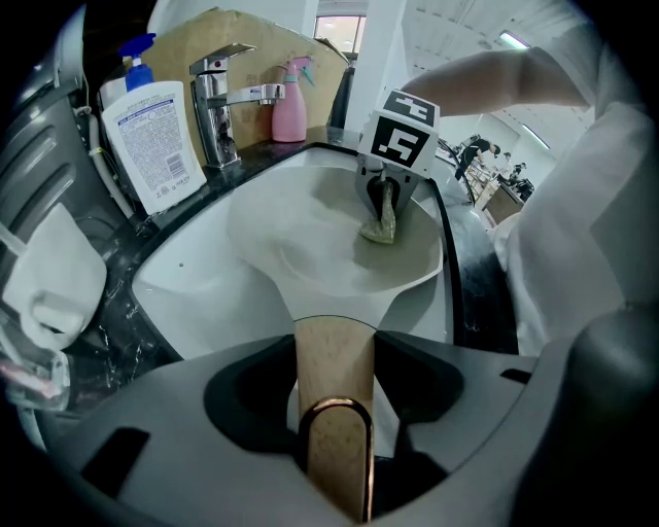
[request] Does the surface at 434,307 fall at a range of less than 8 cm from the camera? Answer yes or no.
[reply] No.
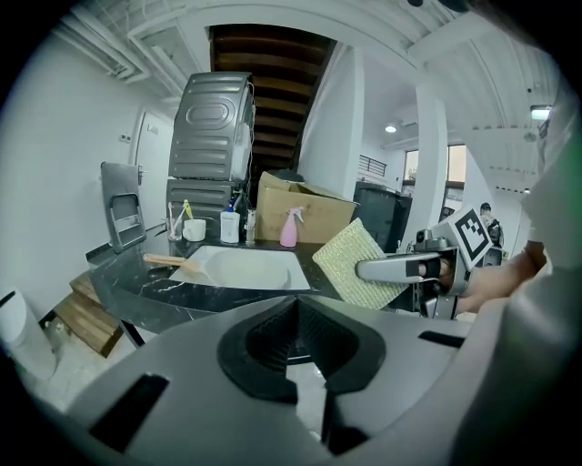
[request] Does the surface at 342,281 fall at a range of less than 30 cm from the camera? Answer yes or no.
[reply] Yes.
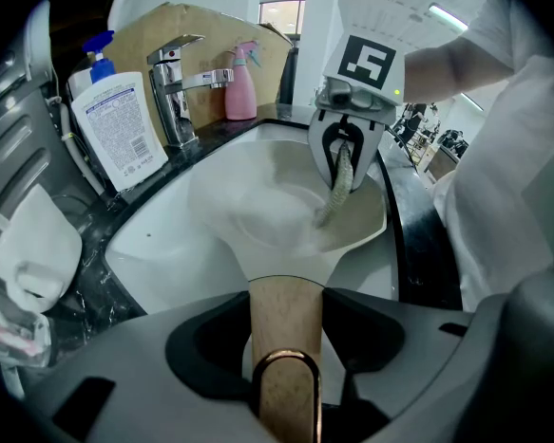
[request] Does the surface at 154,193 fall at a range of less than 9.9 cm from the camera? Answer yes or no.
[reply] No.
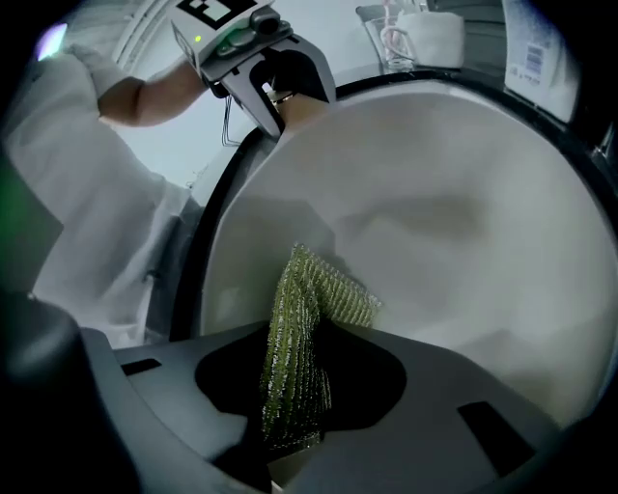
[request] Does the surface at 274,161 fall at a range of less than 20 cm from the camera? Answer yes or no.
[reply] Yes.
